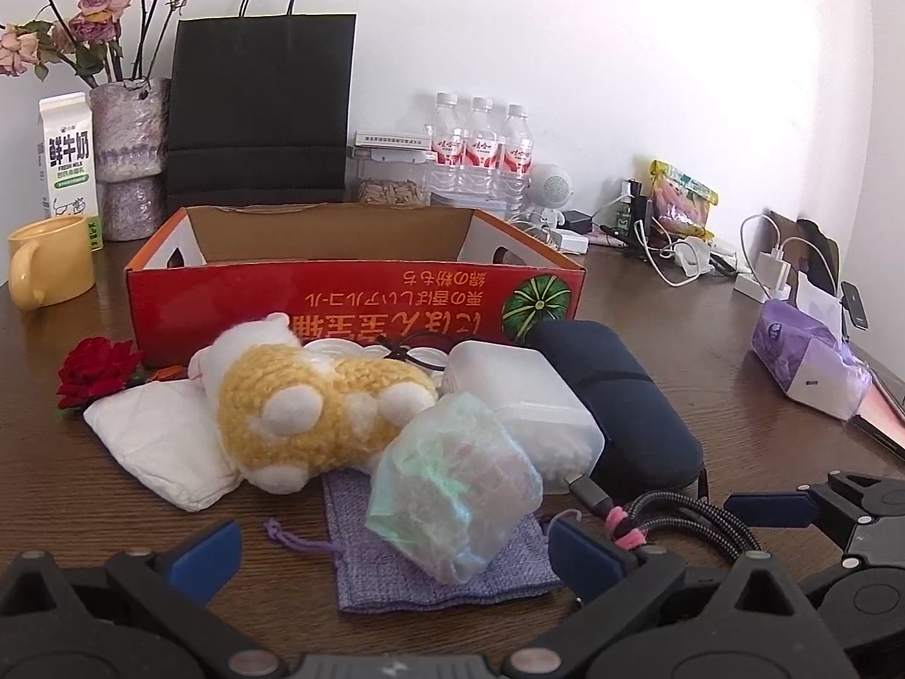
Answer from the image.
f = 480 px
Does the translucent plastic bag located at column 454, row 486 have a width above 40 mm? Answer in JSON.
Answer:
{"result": true}
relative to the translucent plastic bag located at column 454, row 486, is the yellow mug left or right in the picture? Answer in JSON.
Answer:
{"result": "left"}
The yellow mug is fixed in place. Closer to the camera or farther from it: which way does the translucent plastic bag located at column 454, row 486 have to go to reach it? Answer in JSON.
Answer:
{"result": "farther"}
